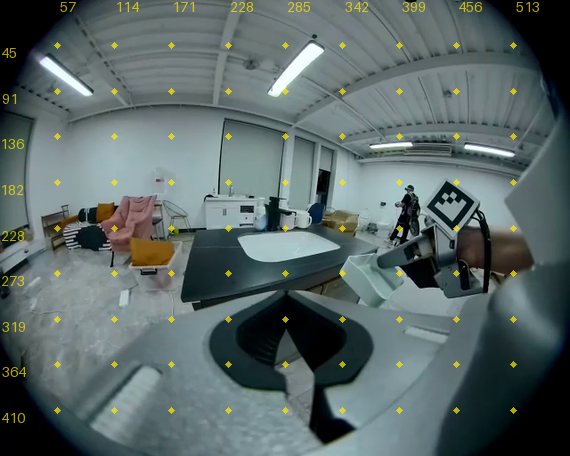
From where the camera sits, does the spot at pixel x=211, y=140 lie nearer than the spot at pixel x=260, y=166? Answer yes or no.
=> Yes
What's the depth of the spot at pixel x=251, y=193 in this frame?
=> Around 3.20 m.
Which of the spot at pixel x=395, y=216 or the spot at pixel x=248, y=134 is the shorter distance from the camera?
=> The spot at pixel x=248, y=134 is in front.
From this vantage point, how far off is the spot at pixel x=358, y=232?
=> Estimated at 3.84 m.
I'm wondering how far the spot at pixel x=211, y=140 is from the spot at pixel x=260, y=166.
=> About 1.28 m apart.
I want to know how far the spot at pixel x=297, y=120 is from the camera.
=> 2.83 m or so.
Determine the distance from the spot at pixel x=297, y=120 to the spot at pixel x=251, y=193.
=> Straight line: 2.18 m.
